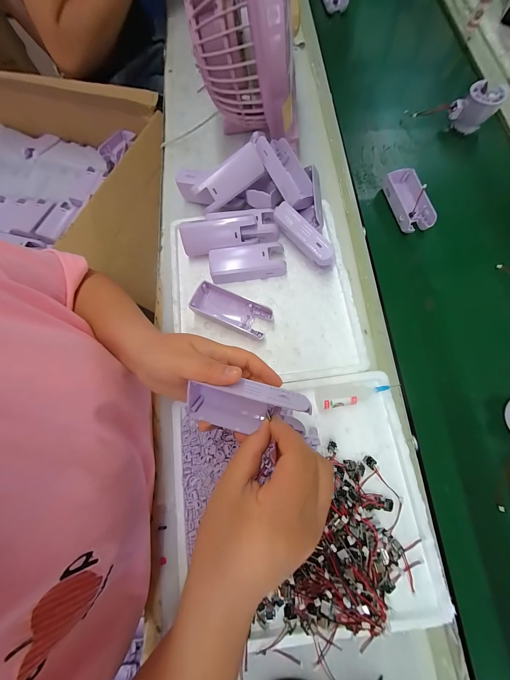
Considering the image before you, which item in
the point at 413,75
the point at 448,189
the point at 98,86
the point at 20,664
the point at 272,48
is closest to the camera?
the point at 20,664

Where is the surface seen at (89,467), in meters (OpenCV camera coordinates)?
(-0.132, 0.102, 0.188)

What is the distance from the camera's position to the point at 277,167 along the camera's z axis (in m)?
0.340

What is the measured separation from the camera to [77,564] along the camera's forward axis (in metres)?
0.168

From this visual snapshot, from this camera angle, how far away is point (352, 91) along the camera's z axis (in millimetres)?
1230

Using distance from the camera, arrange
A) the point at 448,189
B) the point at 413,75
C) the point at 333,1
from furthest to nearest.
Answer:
the point at 413,75
the point at 333,1
the point at 448,189

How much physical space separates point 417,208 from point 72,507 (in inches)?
22.09

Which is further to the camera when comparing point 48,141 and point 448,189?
point 48,141

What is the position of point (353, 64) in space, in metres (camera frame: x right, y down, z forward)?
(0.467, -1.312, 1.125)

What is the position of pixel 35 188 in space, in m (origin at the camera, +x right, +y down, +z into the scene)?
(-0.526, -0.364, 0.567)

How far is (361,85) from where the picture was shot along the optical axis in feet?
3.851

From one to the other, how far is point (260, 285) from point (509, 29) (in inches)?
31.95

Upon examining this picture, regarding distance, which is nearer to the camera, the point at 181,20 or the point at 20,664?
the point at 20,664

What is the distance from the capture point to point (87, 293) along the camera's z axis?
285mm

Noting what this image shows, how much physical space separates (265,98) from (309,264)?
0.226 metres

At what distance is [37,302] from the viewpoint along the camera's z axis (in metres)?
0.223

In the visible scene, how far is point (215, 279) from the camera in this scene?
34.6 cm

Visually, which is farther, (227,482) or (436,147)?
(436,147)

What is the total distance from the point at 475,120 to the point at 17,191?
97.0 cm

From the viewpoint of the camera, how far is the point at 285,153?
1.143 feet

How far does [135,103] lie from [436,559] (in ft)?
3.048

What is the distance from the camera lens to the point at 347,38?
1070 millimetres

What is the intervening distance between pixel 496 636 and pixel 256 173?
1092 millimetres
